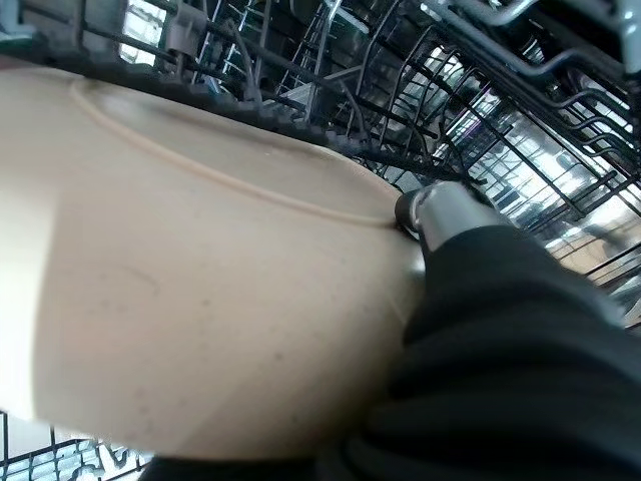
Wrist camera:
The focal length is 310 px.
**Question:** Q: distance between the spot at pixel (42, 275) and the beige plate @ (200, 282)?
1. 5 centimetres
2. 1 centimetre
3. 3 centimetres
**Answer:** 3.

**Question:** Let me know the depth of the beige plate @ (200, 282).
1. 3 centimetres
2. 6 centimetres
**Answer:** 2.

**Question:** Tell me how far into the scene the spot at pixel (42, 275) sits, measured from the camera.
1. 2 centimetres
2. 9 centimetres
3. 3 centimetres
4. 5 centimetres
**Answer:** 4.

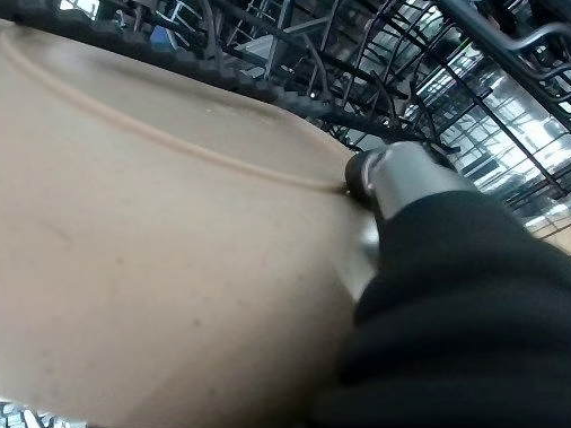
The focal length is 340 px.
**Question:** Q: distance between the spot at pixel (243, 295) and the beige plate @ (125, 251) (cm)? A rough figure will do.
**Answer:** 2 centimetres

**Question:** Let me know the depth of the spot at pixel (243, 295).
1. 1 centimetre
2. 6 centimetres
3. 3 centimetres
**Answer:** 2.

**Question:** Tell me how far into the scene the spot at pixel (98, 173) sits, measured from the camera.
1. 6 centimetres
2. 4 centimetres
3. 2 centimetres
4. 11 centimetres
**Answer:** 1.

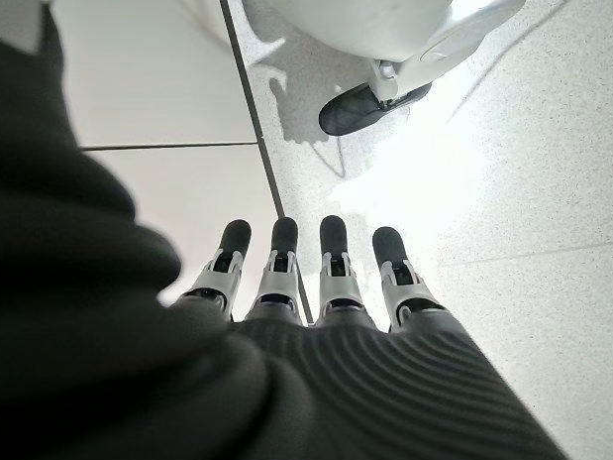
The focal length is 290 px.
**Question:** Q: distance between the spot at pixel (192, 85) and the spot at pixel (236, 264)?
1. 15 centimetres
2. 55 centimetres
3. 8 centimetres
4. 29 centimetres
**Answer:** 4.

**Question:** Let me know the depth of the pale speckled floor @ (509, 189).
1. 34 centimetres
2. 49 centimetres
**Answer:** 2.

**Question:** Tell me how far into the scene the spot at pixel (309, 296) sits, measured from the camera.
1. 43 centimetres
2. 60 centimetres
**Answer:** 2.

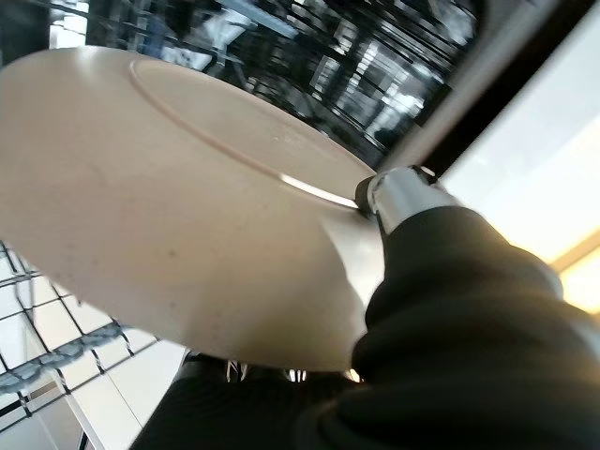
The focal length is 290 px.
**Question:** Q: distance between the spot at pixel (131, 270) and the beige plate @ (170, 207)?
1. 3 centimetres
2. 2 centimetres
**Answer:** 2.

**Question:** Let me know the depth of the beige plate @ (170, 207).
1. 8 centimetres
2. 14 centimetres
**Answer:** 1.

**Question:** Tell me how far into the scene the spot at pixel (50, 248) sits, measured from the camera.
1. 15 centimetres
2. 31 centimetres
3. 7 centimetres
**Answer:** 3.

